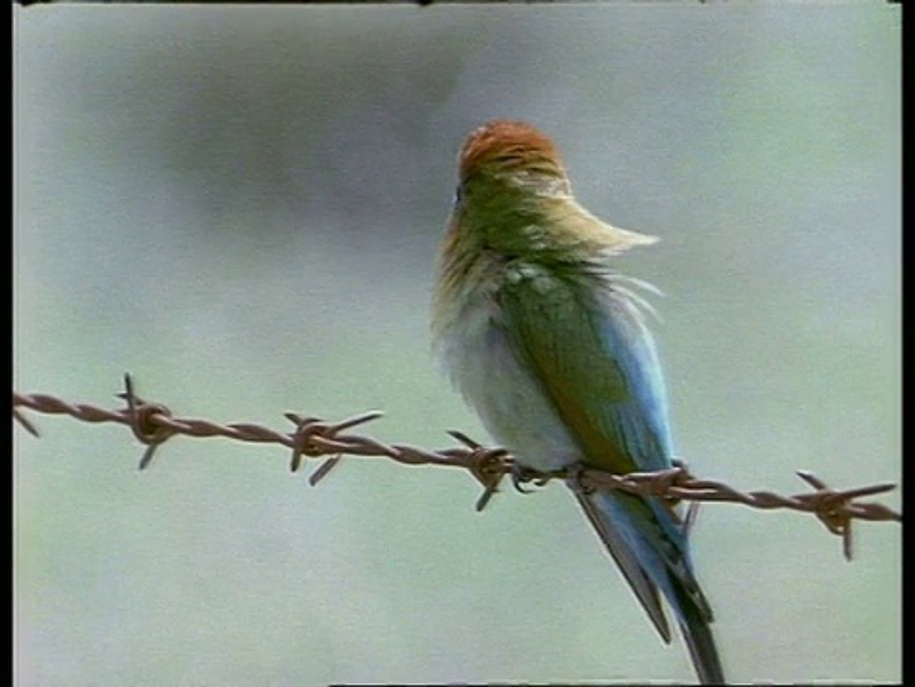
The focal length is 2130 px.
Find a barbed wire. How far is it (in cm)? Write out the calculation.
Pixel: (464, 458)
Edge pixels: (14, 405), (898, 512)
Size in the image = √((898 − 14)² + (512 − 405)²) = 890 px
Physical size ≈ 27.0 cm
Distance = focal length × physical size / size in the image = 2130 × 27.0 / 890 = 64.6 cm
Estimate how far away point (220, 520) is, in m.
0.775
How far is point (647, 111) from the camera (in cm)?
78.9
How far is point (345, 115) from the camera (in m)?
0.817
